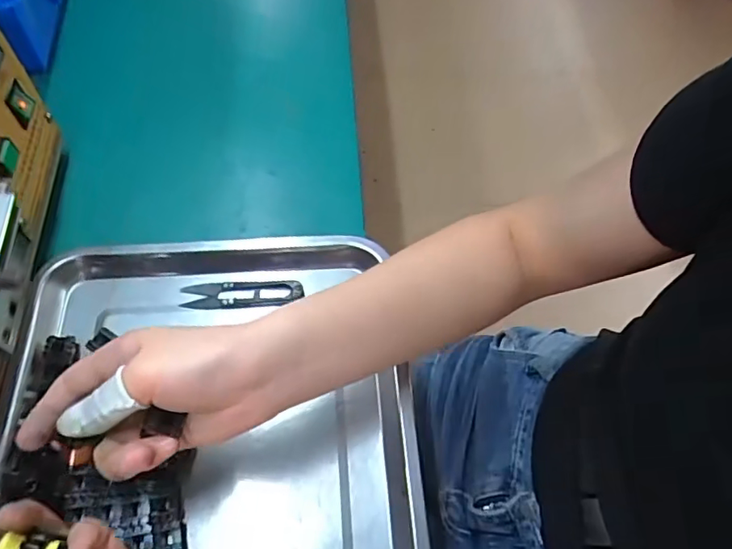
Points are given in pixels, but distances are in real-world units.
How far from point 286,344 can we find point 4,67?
1.055 feet

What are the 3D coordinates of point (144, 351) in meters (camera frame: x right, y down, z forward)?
(-0.120, 0.042, 0.291)

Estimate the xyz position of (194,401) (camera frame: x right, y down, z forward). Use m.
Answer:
(-0.089, 0.066, 0.281)

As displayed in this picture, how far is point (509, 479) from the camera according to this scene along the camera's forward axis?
0.464m

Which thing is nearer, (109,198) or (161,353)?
(161,353)

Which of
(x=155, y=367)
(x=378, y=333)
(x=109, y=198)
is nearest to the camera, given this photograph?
(x=155, y=367)

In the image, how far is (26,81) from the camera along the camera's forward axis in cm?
42.9

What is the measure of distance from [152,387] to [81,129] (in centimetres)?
73.3

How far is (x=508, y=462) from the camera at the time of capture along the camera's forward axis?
0.472 meters

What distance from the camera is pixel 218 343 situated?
0.934 feet

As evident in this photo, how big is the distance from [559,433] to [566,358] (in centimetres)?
9.6

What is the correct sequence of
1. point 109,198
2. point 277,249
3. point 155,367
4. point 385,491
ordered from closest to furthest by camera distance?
point 155,367 → point 385,491 → point 277,249 → point 109,198

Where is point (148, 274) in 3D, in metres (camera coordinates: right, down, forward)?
(-0.185, 0.000, 0.456)

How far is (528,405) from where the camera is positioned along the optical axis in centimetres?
49.1

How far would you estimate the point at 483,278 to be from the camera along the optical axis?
36.7 centimetres

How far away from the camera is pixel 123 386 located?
0.279 m

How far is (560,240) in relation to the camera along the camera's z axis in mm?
360

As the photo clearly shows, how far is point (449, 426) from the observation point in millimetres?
539

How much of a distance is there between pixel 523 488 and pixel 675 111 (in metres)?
0.313

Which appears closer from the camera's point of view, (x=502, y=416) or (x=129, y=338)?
(x=129, y=338)

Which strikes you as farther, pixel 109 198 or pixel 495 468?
pixel 109 198

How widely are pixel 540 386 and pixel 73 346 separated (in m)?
0.397

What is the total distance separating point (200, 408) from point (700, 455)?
0.329 meters
